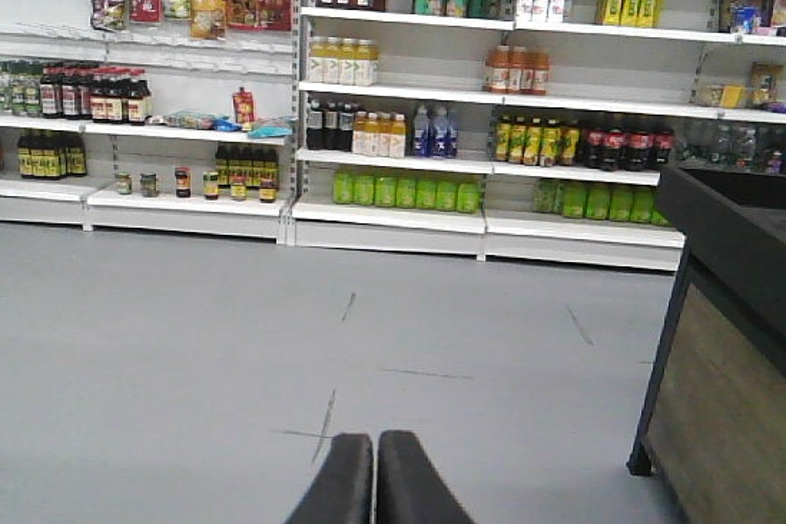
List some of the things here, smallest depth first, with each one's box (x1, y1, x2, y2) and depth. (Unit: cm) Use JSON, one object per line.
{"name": "yellow bottle", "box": [339, 39, 356, 86], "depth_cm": 307.6}
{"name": "white store shelf", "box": [299, 82, 504, 105], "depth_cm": 311.9}
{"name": "yellow bottle", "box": [388, 113, 407, 159], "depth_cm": 315.4}
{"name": "white store shelf", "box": [493, 162, 660, 186], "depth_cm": 315.5}
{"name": "white store shelf", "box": [296, 149, 493, 175], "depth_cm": 323.9}
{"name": "small glass jar", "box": [140, 173, 159, 198], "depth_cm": 331.8}
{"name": "small glass jar", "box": [203, 170, 219, 200], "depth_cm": 332.6}
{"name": "green bottle", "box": [608, 185, 634, 222], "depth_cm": 334.0}
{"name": "green bottle", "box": [584, 183, 610, 220], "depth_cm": 334.8}
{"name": "green bottle", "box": [563, 180, 587, 219], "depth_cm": 335.2}
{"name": "small glass jar", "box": [115, 172, 133, 195], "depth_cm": 335.8}
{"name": "white store shelf", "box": [292, 195, 485, 235], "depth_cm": 339.4}

